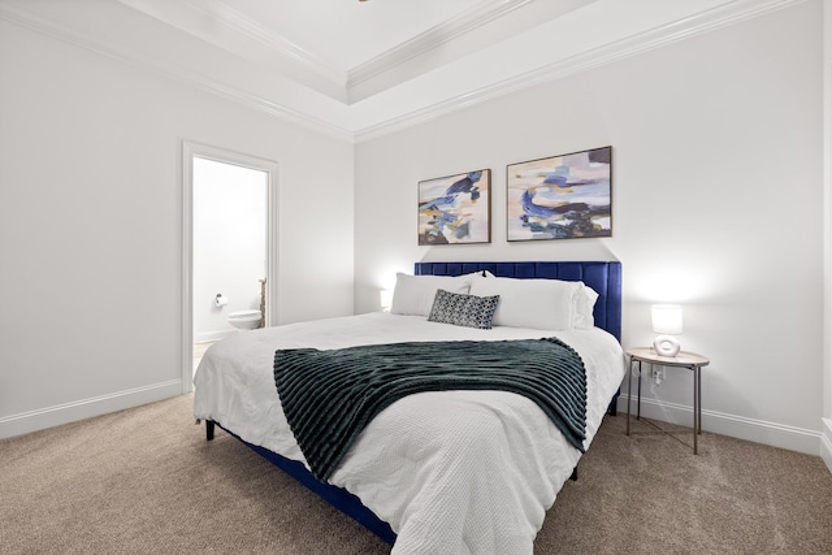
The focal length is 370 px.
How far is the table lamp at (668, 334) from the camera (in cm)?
245.3
